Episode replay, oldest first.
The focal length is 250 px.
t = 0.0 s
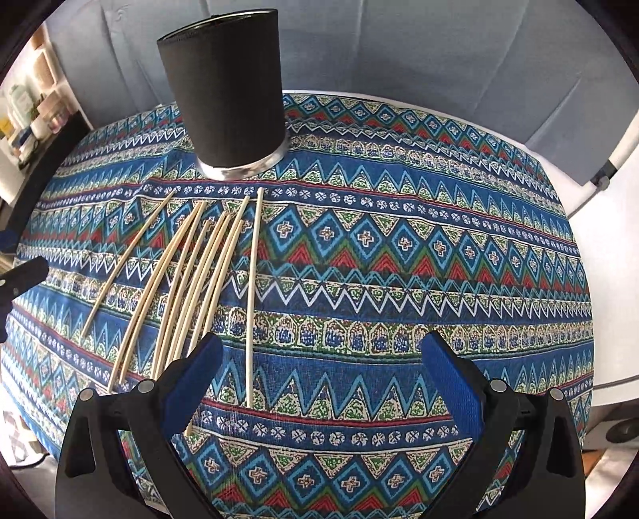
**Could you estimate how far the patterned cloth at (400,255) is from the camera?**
8.4 inches

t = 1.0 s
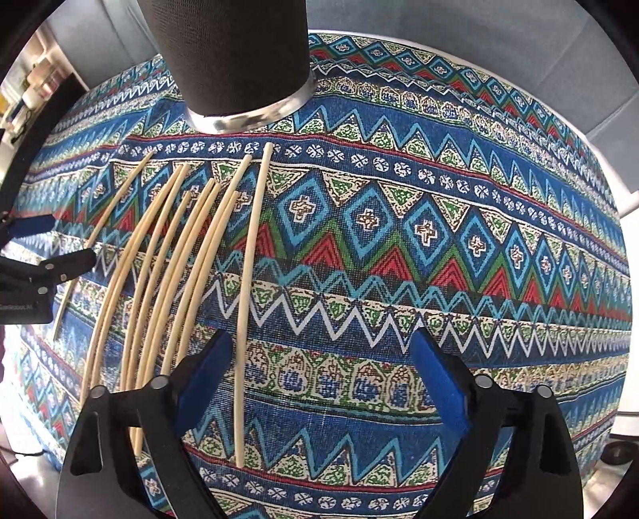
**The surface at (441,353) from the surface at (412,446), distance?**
2.7 inches

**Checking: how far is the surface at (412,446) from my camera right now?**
4.0 inches

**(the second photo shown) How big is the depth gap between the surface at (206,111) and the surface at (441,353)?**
2.3 inches

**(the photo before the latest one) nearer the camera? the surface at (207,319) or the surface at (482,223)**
the surface at (207,319)

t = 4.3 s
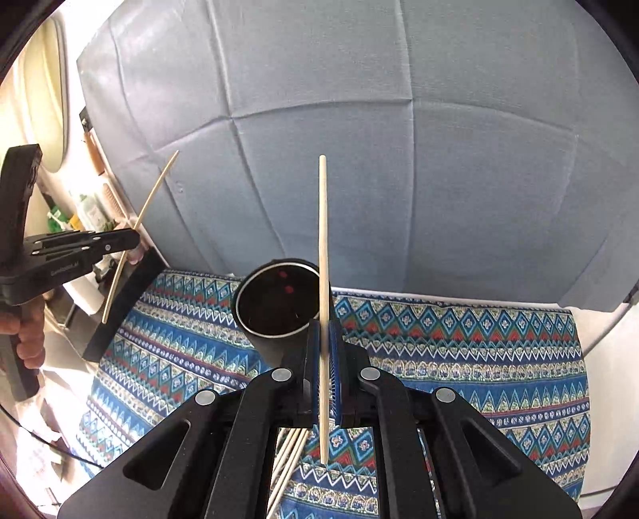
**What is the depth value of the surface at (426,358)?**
12.9 inches

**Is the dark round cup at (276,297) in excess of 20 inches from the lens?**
no

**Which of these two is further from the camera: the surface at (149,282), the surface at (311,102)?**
the surface at (149,282)

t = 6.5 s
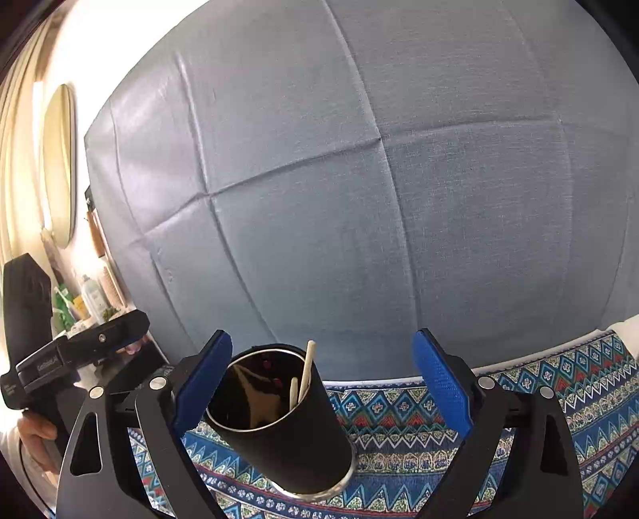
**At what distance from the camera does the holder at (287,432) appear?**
5.7 inches

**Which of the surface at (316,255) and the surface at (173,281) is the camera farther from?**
the surface at (173,281)

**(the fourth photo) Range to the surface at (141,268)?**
15.4 inches

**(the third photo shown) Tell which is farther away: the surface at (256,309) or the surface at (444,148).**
the surface at (256,309)

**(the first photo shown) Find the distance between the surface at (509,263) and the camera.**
8.4 inches

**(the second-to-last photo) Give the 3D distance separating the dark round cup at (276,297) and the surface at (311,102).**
9.3 inches

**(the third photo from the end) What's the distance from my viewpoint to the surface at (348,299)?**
4.9 inches

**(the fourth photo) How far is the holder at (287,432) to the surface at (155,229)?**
13.8 inches

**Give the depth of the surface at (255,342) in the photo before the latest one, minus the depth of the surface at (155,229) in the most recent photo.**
-3.8 inches

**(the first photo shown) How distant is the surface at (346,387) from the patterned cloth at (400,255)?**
4.8 inches

